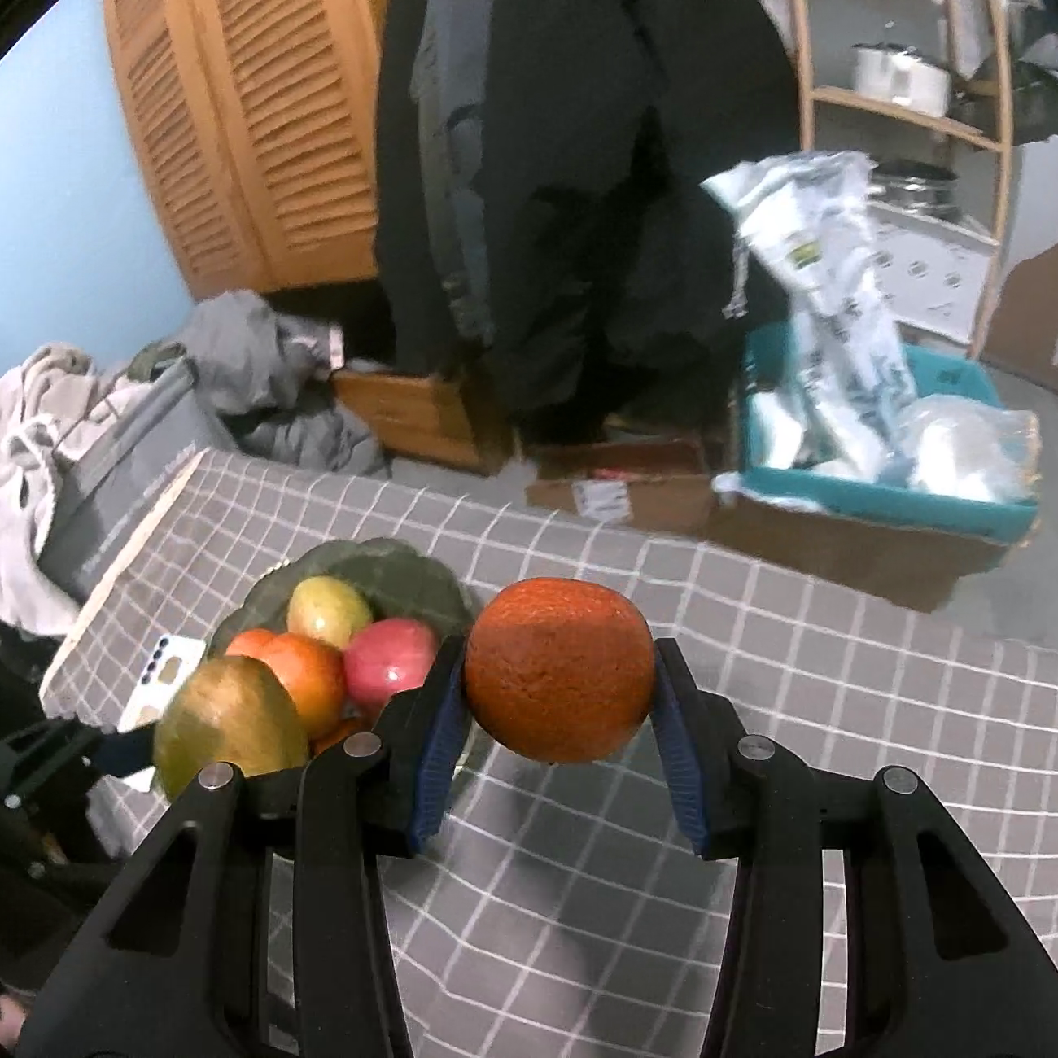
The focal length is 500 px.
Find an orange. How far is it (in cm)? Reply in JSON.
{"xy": [559, 655], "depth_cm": 9.6}
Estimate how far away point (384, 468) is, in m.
0.999
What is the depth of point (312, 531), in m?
0.433
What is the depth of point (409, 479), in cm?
99.5
